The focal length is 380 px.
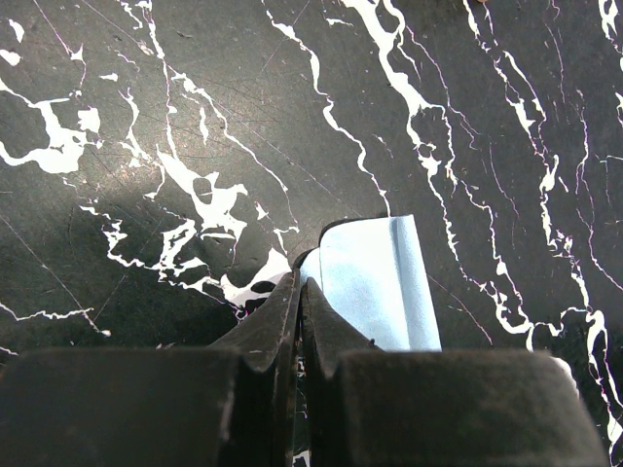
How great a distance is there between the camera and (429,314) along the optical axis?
0.560 feet

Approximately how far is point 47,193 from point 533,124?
0.724ft

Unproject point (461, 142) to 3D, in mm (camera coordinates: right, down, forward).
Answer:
(75, -44, 181)

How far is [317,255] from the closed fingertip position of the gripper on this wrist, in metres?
0.01

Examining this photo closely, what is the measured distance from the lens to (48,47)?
0.12 m

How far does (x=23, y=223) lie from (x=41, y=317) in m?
0.03

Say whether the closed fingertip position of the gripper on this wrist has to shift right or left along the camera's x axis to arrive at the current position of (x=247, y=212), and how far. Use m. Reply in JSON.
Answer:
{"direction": "left", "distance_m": 0.019}

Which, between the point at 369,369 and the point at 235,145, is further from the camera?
the point at 235,145

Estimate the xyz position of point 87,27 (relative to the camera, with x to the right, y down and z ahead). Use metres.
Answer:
(-0.069, -0.066, 0.119)

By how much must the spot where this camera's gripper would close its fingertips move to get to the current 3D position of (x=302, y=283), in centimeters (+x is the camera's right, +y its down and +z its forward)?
(0.1, 0.0, 0.2)

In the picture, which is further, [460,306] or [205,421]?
[460,306]

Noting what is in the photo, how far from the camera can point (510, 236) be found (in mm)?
197

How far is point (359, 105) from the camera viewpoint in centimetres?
15.8

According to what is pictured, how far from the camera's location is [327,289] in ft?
0.51

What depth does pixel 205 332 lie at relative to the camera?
0.459ft

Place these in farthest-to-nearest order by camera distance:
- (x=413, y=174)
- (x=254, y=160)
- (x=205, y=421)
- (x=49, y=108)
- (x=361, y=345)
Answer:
(x=413, y=174) → (x=254, y=160) → (x=49, y=108) → (x=361, y=345) → (x=205, y=421)

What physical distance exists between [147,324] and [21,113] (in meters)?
0.08

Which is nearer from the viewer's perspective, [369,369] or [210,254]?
[369,369]

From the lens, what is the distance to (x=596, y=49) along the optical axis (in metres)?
0.21

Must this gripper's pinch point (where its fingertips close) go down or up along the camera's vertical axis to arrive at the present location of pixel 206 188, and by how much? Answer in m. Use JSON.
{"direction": "up", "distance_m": 0.036}

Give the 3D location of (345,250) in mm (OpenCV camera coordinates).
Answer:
(17, 6, 157)

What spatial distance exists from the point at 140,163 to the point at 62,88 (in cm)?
3.2

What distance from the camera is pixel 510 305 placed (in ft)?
0.66

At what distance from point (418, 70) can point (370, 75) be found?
2.5cm

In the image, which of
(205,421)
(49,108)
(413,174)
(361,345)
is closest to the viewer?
(205,421)

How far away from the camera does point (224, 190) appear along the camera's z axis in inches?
5.48

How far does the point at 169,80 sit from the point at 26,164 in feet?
0.17
